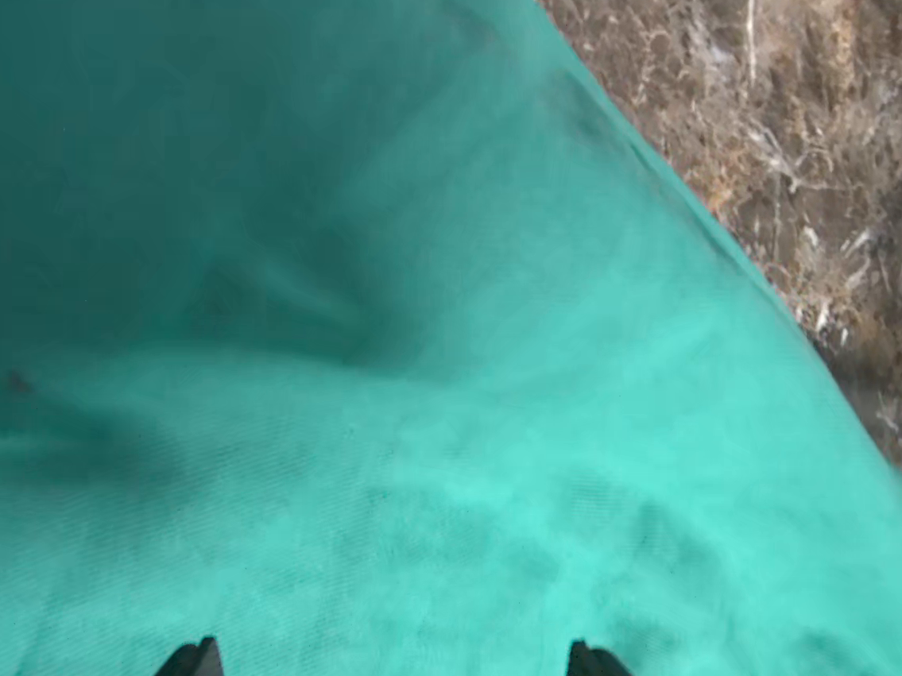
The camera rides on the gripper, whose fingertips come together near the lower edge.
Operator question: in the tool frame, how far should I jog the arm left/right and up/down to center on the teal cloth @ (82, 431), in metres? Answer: 0.068 metres to the left, 0.027 metres up
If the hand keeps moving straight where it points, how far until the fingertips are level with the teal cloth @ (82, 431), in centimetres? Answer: 3.2 centimetres
